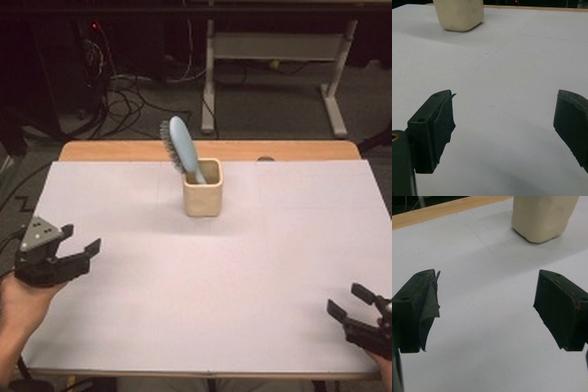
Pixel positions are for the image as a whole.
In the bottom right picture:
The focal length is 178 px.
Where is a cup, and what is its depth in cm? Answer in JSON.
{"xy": [543, 216], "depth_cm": 26.9}
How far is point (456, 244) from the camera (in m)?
0.321
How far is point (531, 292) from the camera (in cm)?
25.2
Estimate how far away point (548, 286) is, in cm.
9.8
